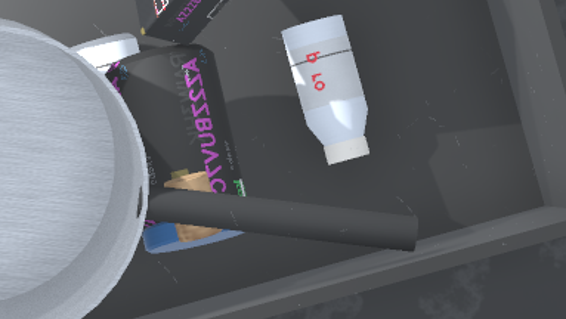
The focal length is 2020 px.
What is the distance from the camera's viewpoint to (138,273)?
1.43 m

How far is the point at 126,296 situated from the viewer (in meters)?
1.43

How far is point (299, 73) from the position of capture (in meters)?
1.40

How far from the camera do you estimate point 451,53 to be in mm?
1439
